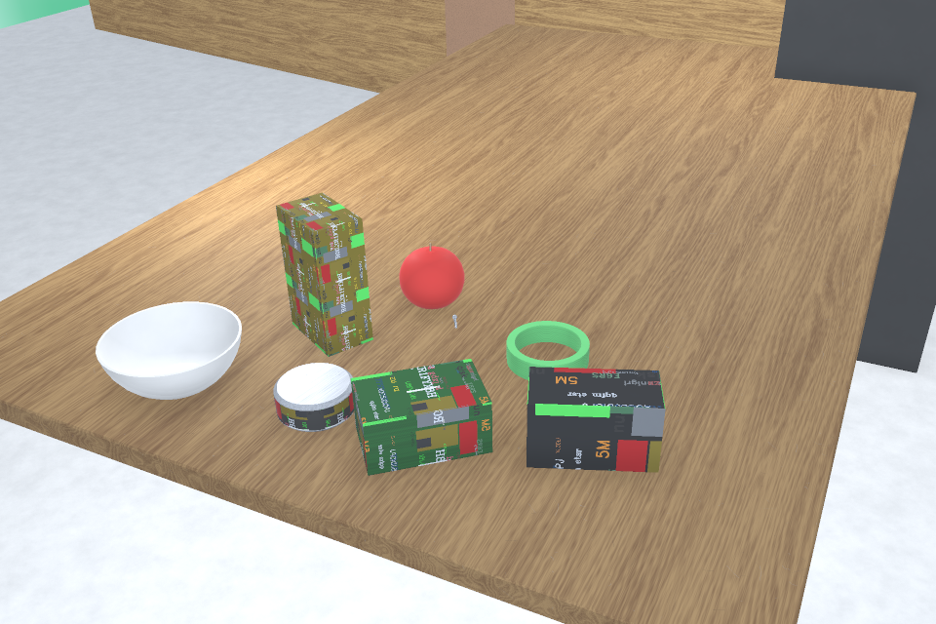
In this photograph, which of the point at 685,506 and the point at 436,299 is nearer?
the point at 685,506

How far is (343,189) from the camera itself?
4.914ft

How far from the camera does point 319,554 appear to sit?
5.559 feet

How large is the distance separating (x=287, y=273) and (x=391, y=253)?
0.761ft

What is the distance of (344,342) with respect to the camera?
1072 millimetres

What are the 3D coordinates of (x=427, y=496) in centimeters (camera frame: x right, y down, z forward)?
(-3.8, 17.4, 85.7)

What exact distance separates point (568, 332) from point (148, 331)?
490mm

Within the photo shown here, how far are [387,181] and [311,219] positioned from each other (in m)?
0.523

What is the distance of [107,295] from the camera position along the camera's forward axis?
1207 millimetres

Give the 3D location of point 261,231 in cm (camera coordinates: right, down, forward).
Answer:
(-31.0, -12.1, 136.7)

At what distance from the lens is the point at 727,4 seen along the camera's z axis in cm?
299.0

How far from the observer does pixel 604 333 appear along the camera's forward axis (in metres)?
1.096

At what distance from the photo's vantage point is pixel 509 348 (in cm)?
103.0

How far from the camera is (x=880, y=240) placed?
129.3 cm

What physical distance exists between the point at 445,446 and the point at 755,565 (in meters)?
0.303

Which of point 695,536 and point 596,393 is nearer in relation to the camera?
point 695,536

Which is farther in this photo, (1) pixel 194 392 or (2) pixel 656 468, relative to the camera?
(1) pixel 194 392
